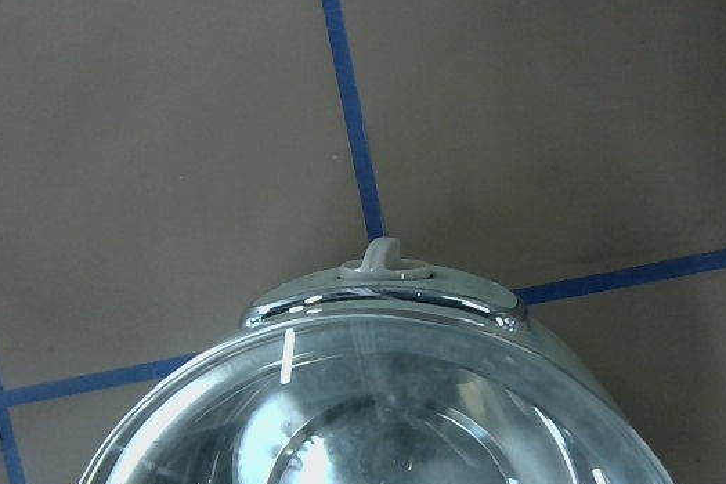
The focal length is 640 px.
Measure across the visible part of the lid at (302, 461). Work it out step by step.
Actual size ≈ 20.1 cm
Edges: (93, 461), (656, 461)
Size in the image = 656 - 93 = 563 px
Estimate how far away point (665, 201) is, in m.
0.343
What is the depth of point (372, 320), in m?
0.223
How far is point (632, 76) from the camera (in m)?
0.339
